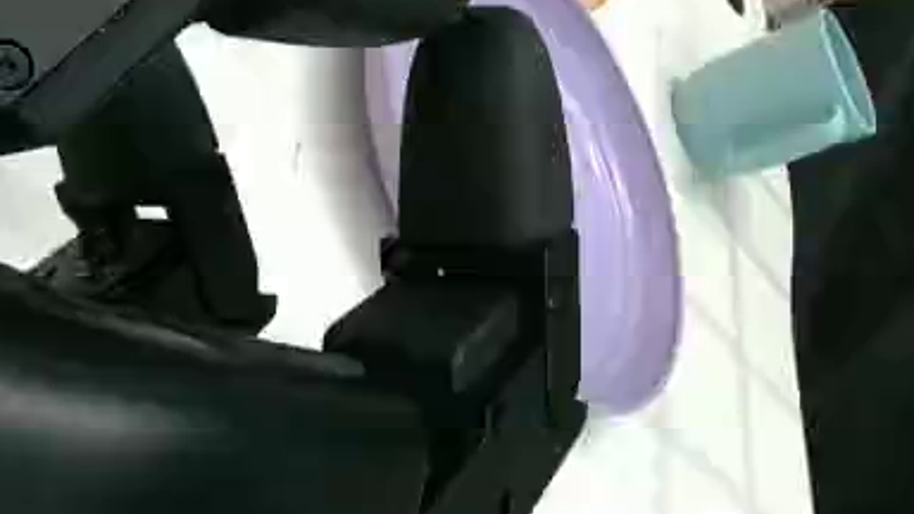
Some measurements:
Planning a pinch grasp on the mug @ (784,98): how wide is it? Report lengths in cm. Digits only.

7.2

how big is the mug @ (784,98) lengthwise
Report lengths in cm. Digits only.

10.8

